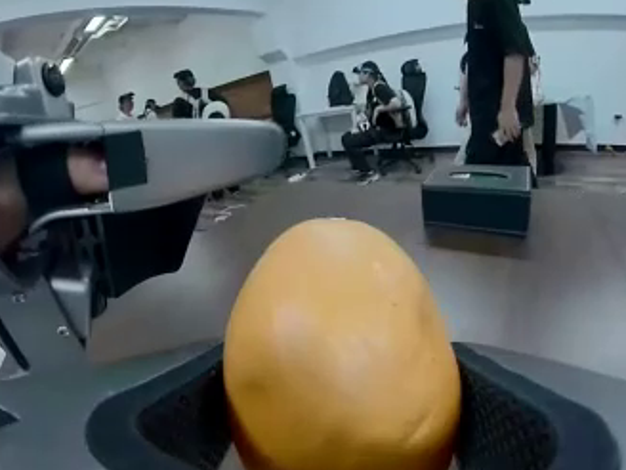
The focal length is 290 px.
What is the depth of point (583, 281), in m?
0.36
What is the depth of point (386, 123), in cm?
273.9
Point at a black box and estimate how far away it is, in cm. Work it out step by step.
Position in the image: (462, 197)
Endpoints: (422, 198), (529, 201)
Apparent size = √((529 − 422)² + (201 − 198)²) = 107 px
True size ≈ 19.8 cm
Depth = focal length × true size ÷ apparent size = 290 × 19.8 ÷ 107 = 53.7 cm
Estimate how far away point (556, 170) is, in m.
1.94
